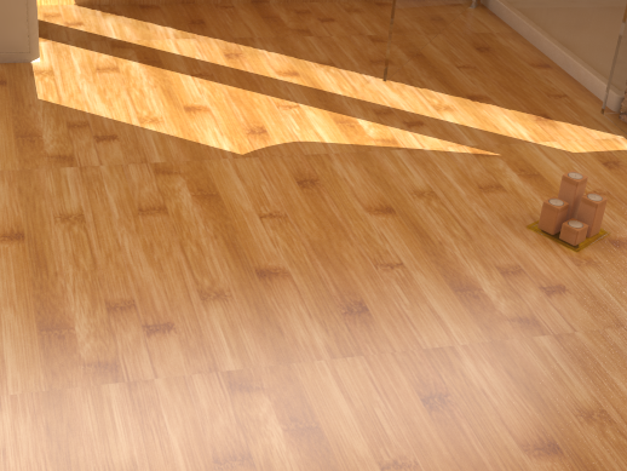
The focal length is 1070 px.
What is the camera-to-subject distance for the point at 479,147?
284cm

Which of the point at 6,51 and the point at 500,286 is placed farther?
the point at 6,51

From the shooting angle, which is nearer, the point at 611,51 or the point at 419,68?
the point at 419,68

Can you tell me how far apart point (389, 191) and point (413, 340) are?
61cm

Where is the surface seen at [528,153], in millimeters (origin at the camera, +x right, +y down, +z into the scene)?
(568, -217, 2834)

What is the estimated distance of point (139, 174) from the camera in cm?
255

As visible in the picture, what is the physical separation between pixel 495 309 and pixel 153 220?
2.53ft

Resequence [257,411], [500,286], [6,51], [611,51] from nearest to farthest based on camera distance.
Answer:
1. [257,411]
2. [500,286]
3. [6,51]
4. [611,51]

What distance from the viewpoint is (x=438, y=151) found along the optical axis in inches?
110

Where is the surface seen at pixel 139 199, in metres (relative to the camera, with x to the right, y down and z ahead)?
(-0.40, -0.08, 2.45)

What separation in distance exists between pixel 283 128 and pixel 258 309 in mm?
851

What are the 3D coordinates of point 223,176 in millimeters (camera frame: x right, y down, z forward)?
(-216, -142, 2579)

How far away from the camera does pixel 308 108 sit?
2.97m

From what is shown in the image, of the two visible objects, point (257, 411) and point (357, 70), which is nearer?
point (257, 411)

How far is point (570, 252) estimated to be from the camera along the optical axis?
7.87 feet

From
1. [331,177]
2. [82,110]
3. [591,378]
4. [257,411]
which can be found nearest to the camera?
[257,411]

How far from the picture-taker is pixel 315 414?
1.84 metres

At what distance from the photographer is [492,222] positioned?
2489 millimetres

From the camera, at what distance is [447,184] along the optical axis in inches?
104

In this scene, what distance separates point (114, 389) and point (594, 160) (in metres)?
1.53

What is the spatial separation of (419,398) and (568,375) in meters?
0.30

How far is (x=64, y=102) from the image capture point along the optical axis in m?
2.87

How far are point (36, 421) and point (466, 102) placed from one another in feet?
5.74
